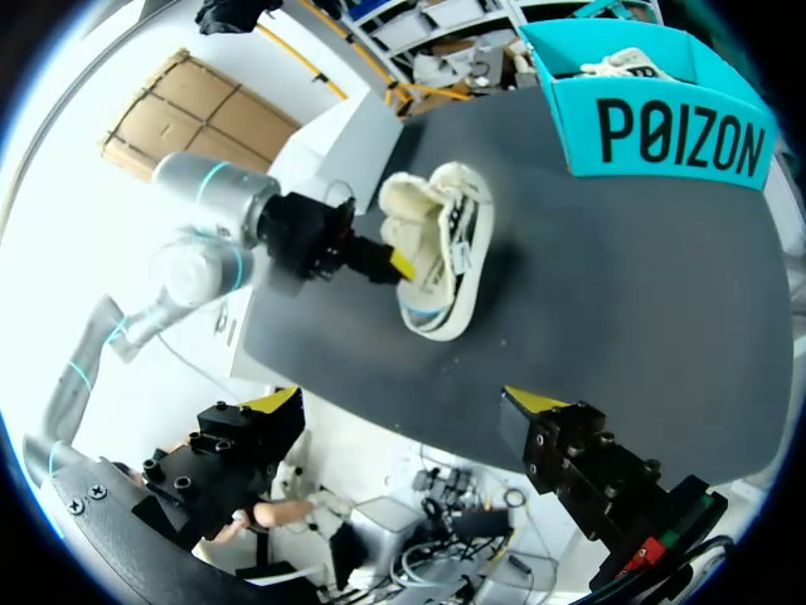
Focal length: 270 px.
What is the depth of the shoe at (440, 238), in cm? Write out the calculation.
Real span ~ 18.0 cm
Edges: (429, 179), (459, 335)
Apparent span = sqrt((459 - 429)**2 + (335 - 179)**2) = 159 px
Distance = focal length * real span / apparent span = 270 * 18.0 / 159 = 30.6 cm
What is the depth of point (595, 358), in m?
0.22
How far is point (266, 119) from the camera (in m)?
1.22
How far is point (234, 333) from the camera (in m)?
1.09
